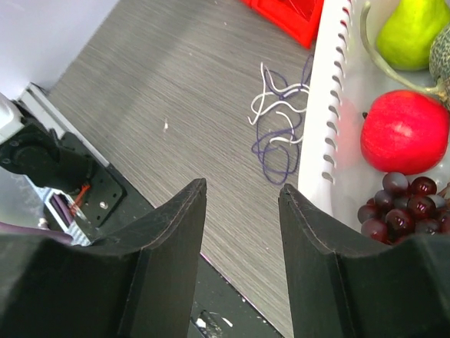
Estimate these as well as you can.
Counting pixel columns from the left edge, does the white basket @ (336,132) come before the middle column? no
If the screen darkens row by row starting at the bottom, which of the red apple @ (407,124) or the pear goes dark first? the red apple
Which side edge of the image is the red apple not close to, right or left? left
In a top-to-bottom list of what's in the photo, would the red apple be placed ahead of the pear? no
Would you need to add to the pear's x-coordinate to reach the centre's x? no
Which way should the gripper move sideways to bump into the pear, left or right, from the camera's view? right
